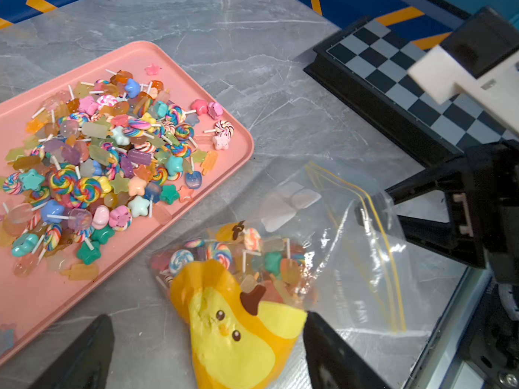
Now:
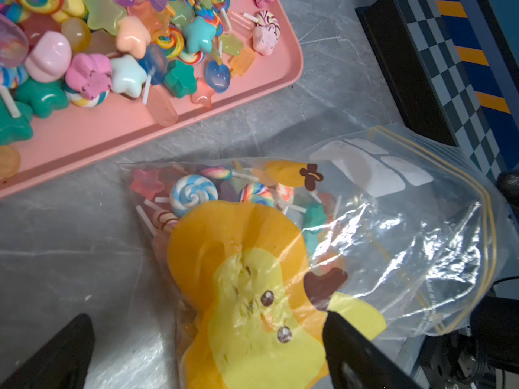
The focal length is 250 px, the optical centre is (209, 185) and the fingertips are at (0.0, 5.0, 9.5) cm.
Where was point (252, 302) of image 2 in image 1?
[209, 319]
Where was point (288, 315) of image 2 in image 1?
[236, 323]
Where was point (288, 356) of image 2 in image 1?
[243, 350]
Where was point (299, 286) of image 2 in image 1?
[238, 303]
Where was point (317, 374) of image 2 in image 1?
[275, 362]
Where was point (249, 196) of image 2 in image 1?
[210, 253]
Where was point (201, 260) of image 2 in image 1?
[184, 299]
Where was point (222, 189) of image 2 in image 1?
[198, 252]
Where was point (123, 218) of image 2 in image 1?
[151, 284]
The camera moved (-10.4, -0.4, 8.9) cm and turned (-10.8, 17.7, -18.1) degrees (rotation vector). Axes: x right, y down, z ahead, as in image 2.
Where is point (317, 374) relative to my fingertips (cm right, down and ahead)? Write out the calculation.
In image 1: (275, 362)
Lens distortion: small
With the camera's turn undone = (275, 362) rotated by (10.8, -17.7, 18.1) degrees = (150, 298)
Disparity in x = 150 - 317 = -167 px
Pixels from centre = 150 - 209 = -59 px
Depth = (focal length * move right - pixels from centre * move ahead) / disparity = (250 * (-10.4) - (-59) * 8.9) / (-167) = (-2600 - (-525.1)) / (-167) = -2074.9 / (-167) = 12.4 cm
Right of the camera ≈ 5.4 cm
Down from the camera ≈ 8.8 cm
From the fingertips = (right, down, depth) - fingertips = (5.4, 8.8, 12.4) - (0.0, 5.0, 9.5) = (5.4, 3.8, 2.9) cm
If I closed now, would that point be between the fingertips? no
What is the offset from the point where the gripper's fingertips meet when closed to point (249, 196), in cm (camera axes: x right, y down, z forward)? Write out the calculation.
In image 1: (210, 253)
Lens distortion: small
With the camera's turn undone = (210, 253) rotated by (10.8, -17.7, 18.1) degrees = (118, 192)
Disparity in x = 118 - 249 = -131 px
Pixels from centre = 118 - 209 = -91 px
Depth = (focal length * move right - pixels from centre * move ahead) / disparity = (250 * (-10.4) - (-91) * 8.9) / (-131) = (-2600 - (-809.9)) / (-131) = -1790.1 / (-131) = 13.7 cm
Right of the camera = (x - centre x) * depth / focal length = (249 - 209) * 13.7 / 250 = 2.2 cm
Down from the camera = (y - centre y) * depth / focal length = (196 - 185) * 13.7 / 250 = 0.6 cm
From the fingertips = (right, down, depth) - fingertips = (2.2, 0.6, 13.7) - (0.0, 5.0, 9.5) = (2.2, -4.4, 4.2) cm
If I closed now, would that point be between the fingertips? no
